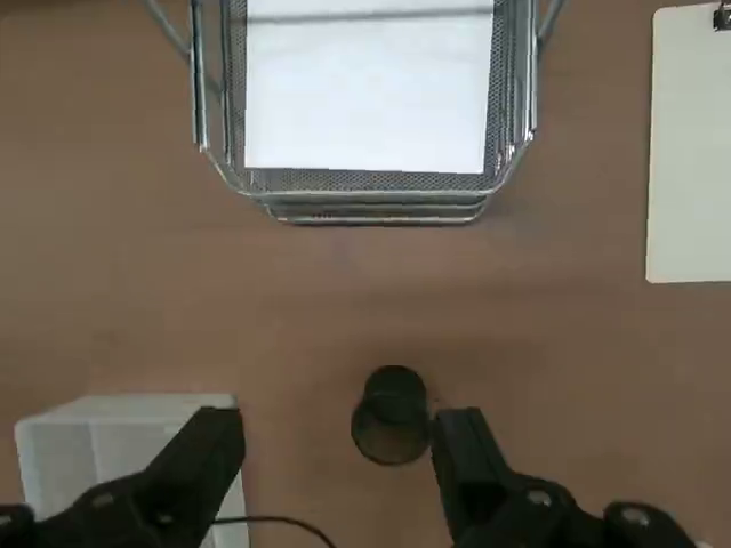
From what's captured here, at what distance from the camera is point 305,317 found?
1.891 feet

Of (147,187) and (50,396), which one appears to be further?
(50,396)

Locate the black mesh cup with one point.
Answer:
[393, 412]

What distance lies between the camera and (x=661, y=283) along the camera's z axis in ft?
1.733

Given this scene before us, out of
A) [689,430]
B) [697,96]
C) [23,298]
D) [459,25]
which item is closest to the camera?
[459,25]

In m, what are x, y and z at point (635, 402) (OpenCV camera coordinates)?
(0.334, 0.155, 0.549)

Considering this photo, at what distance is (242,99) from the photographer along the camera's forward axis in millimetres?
413

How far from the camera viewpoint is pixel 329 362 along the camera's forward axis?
22.88 inches

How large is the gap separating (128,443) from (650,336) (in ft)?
2.339

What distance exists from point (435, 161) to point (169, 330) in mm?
428

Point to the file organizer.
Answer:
[367, 203]

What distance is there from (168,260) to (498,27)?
1.549 feet

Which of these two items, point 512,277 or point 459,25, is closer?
point 459,25

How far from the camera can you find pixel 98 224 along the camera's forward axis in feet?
1.930

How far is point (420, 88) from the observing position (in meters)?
0.377

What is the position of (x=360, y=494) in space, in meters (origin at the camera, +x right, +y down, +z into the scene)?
(-0.012, 0.296, 0.601)

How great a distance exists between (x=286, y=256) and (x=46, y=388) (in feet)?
1.331

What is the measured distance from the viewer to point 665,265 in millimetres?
524

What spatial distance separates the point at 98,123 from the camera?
1.876 feet
